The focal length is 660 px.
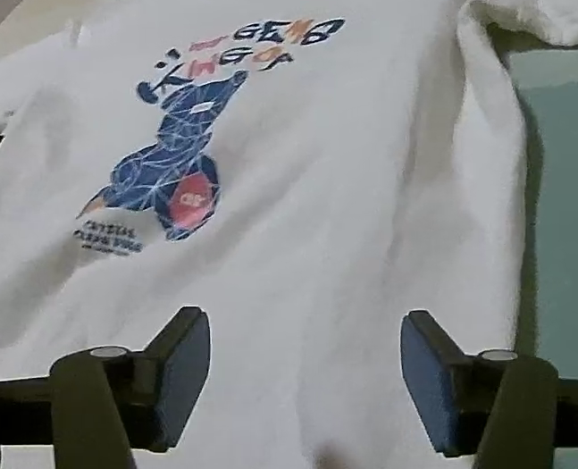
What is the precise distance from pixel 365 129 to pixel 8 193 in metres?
0.248

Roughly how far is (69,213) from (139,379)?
0.275 meters

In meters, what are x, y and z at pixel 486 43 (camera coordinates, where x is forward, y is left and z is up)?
(0.277, -0.087, 0.083)

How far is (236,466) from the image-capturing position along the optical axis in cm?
21.3

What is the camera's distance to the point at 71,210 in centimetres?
35.7

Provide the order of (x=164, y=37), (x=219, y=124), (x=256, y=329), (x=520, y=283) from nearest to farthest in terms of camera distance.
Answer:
1. (x=520, y=283)
2. (x=256, y=329)
3. (x=219, y=124)
4. (x=164, y=37)

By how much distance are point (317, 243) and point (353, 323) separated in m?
0.046

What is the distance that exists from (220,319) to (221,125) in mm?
117

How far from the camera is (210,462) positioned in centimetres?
21.9

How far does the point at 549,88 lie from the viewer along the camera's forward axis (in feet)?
0.844

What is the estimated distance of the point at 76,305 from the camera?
0.303 meters

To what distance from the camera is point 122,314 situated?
28.5 centimetres

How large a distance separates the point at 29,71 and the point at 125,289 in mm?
333

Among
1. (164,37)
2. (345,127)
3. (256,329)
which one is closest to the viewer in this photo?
(256,329)

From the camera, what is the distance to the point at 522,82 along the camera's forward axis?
0.267 metres

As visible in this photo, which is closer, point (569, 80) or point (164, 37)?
point (569, 80)

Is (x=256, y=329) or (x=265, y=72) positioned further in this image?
(x=265, y=72)

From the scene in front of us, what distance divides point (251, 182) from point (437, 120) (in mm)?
88

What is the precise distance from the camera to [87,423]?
0.079 metres

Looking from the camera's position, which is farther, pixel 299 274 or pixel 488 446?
pixel 299 274

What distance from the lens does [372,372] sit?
0.209m

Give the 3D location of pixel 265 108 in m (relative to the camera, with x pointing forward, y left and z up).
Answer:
(0.326, 0.012, 0.062)

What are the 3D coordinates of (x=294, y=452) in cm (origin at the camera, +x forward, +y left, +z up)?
(20.6, -0.1, -7.0)
